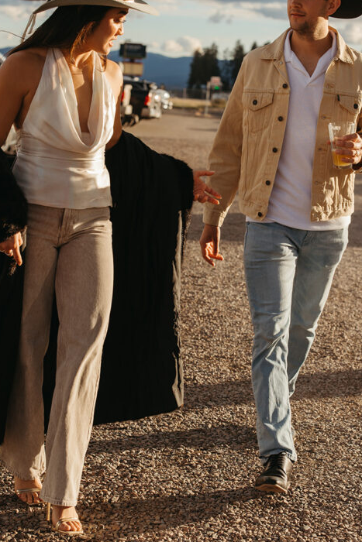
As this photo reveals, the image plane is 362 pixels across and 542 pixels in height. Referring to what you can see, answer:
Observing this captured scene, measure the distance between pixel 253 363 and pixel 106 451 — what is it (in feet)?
2.63

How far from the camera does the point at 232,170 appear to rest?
416 cm

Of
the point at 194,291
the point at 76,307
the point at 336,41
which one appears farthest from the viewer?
the point at 194,291

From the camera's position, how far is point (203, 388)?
5.01 meters

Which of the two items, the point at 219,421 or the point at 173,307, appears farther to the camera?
the point at 219,421

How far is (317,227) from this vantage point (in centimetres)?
386

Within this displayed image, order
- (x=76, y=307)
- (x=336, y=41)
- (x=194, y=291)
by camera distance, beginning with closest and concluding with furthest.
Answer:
(x=76, y=307)
(x=336, y=41)
(x=194, y=291)

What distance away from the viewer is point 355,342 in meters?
6.18

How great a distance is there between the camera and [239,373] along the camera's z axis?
5310mm

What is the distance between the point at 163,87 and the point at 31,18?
73.7m

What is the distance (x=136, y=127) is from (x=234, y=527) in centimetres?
2896

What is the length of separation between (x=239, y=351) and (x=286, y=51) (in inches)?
94.8

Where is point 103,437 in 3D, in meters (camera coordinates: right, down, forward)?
(-0.36, 0.79, 4.23)

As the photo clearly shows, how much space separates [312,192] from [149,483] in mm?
1414

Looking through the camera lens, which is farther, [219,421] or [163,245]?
[219,421]

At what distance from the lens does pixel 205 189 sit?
12.3 ft

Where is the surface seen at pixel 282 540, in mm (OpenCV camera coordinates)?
(379, 1003, 3341)

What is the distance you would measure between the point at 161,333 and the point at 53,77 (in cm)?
117

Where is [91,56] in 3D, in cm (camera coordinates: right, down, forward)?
(-33, -78, 326)

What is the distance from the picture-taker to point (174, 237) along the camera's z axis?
3664 millimetres

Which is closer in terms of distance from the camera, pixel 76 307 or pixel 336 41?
pixel 76 307

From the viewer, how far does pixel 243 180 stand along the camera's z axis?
3989 millimetres

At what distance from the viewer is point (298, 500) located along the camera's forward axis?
3.69 meters
